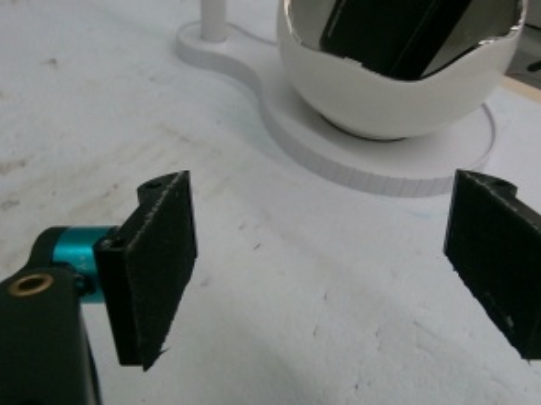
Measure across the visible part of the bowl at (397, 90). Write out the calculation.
Actual span ≈ 11.3 cm
Opposite edges: (287, 70), (505, 70)
Span in the image = 505 - 287 = 218 px
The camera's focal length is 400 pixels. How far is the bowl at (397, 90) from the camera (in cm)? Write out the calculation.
Distance = focal length * actual span / span in the image = 400 * 11.3 / 218 = 20.7 cm
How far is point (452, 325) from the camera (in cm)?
18.5
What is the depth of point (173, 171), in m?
0.229
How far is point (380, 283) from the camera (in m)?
0.196
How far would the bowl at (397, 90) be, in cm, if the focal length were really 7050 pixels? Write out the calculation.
Distance = focal length * actual span / span in the image = 7050 * 11.3 / 218 = 365.4 cm
